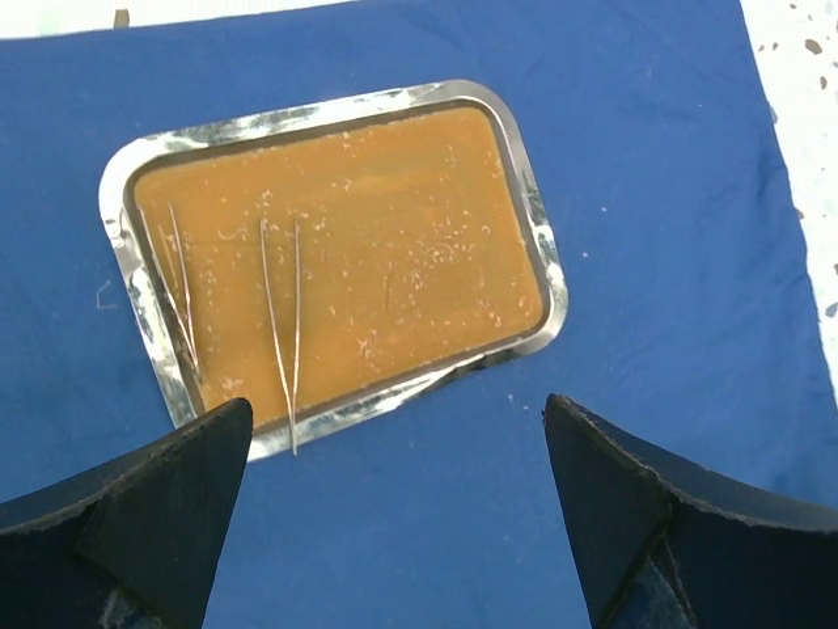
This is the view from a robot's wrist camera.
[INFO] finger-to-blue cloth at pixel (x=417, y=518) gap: 21 cm.
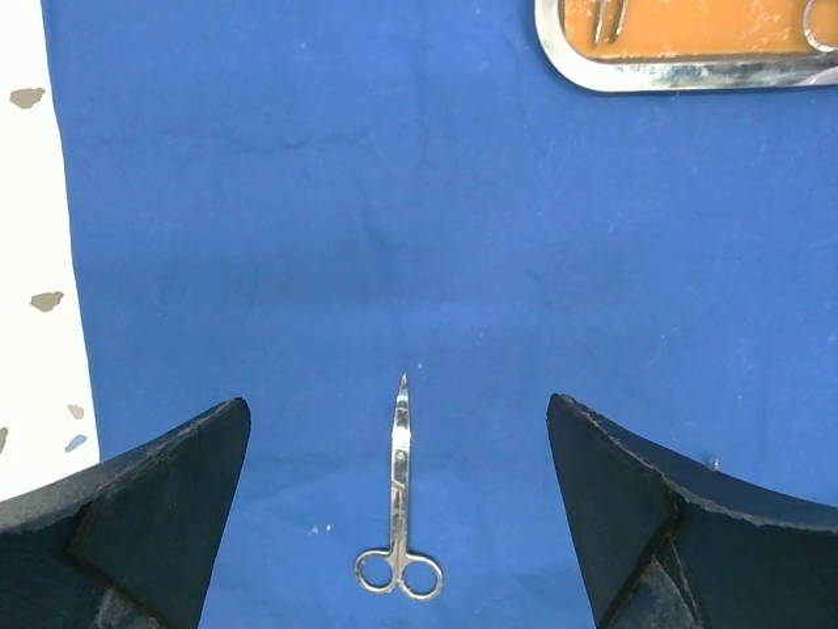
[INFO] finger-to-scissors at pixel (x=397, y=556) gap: 19 cm.
